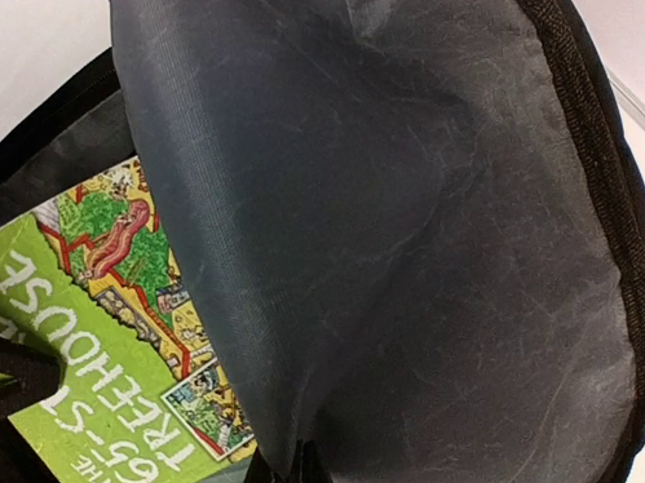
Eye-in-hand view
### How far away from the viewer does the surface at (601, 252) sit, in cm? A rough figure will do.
21 cm

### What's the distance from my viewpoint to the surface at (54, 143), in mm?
200 mm

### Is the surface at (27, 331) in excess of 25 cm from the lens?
no

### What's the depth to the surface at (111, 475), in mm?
143 mm

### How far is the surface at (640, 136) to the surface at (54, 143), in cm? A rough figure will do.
47 cm

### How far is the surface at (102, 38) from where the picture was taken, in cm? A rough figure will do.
27 cm

